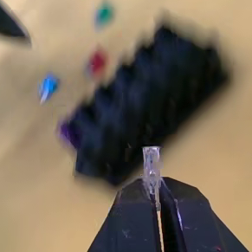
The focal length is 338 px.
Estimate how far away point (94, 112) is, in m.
0.208
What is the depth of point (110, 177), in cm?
20.6
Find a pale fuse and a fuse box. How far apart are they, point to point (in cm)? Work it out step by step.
Pale fuse: pixel (152, 163), depth: about 10.0 cm
Fuse box: pixel (144, 101), depth: about 19.5 cm
Gap in the image plane: about 3.5 cm
Depth gap = 19.5 - 10.0 = 9.5 cm
Distance = sqrt(gap in the image plane^2 + depth gap^2) = sqrt(3.5^2 + 9.5^2) = 10.1 cm
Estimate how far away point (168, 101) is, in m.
0.198
